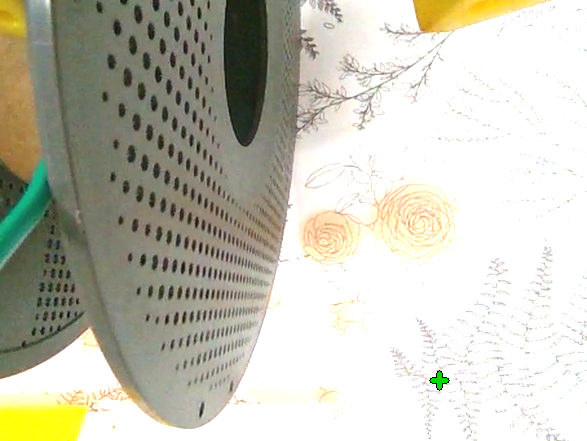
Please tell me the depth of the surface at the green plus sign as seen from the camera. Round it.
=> 0.25 m.
